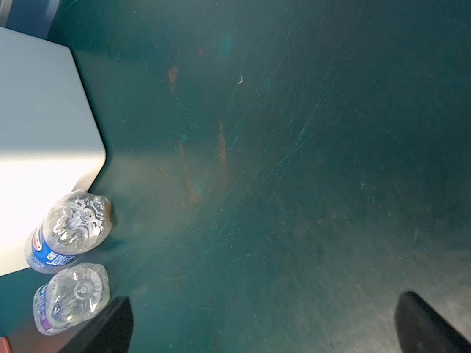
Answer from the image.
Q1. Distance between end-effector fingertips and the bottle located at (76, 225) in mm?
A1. approximately 270 millimeters

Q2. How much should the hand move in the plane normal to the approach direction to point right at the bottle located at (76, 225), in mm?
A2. left by 180 millimeters, then down by 109 millimeters

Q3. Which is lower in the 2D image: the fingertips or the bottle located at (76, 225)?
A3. the fingertips

